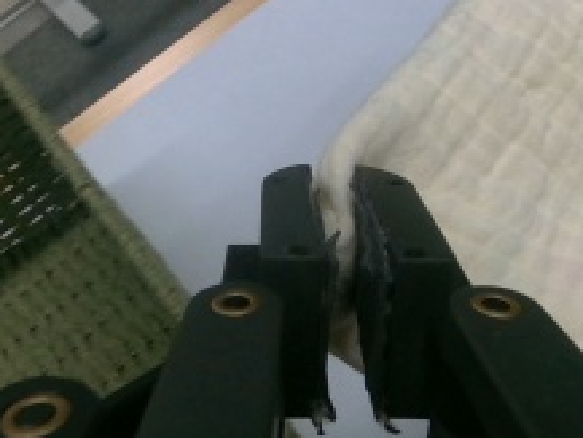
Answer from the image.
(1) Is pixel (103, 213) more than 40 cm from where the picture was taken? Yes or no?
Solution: No
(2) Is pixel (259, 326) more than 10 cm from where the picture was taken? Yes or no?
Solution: No
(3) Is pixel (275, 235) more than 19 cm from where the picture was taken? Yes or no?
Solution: No
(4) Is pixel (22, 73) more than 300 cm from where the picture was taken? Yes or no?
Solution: No
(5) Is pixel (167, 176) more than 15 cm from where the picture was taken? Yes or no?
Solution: Yes
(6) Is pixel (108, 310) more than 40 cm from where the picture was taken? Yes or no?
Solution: No
